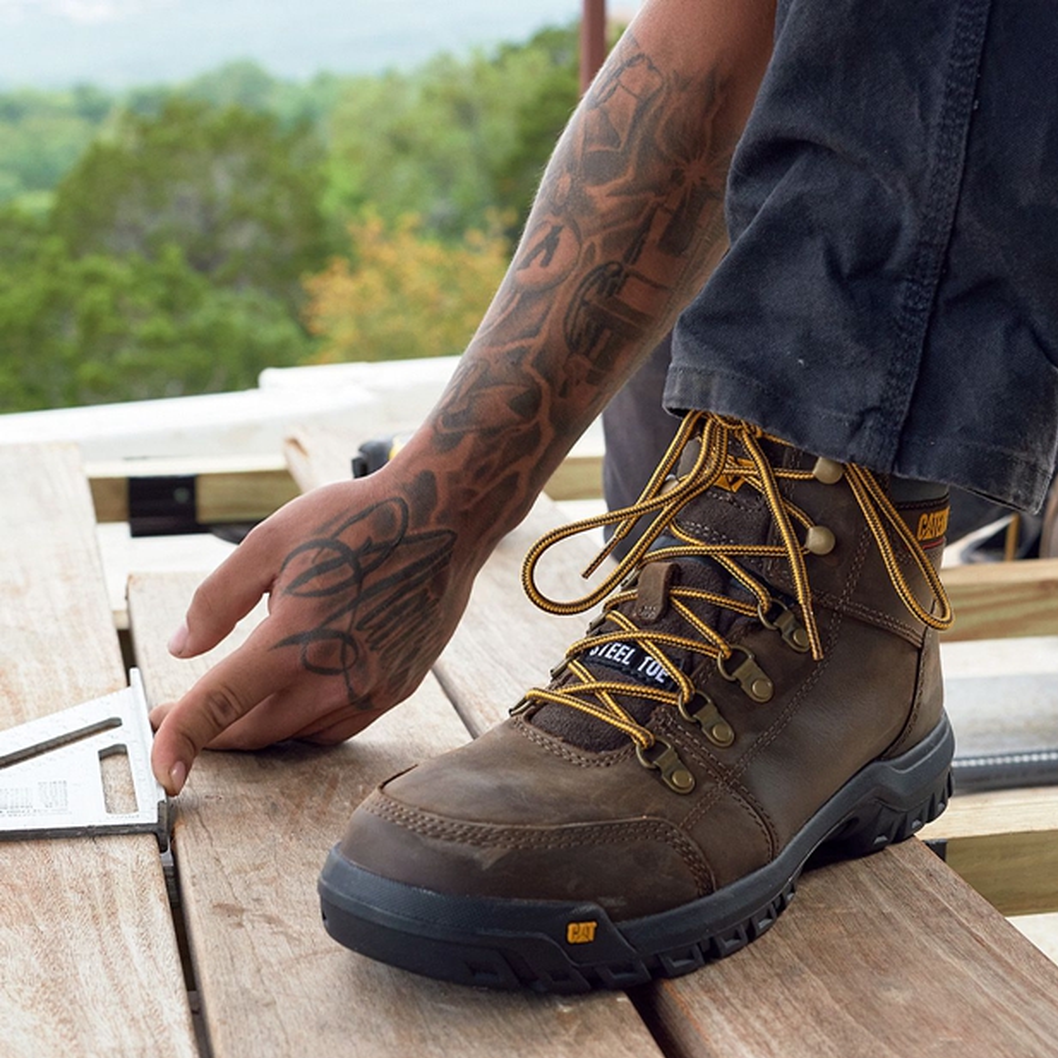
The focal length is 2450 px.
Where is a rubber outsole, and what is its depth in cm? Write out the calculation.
Location: (633, 942)
Endpoints: (340, 942), (947, 803)
Size in pixels = √((947 - 340)² + (942 - 803)²) = 623 px
Real size ≈ 24.9 cm
Distance from the camera = focal length · real size / size in pixels = 2450 · 24.9 / 623 = 97.9 cm
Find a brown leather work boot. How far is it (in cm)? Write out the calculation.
Location: (674, 738)
Endpoints: (412, 969), (942, 501)
Size in pixels = √((942 - 412)² + (969 - 501)²) = 707 px
Real size ≈ 29.8 cm
Distance from the camera = focal length · real size / size in pixels = 2450 · 29.8 / 707 = 103.3 cm
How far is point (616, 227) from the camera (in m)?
1.19
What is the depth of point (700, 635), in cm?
104.2
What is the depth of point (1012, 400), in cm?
100.5
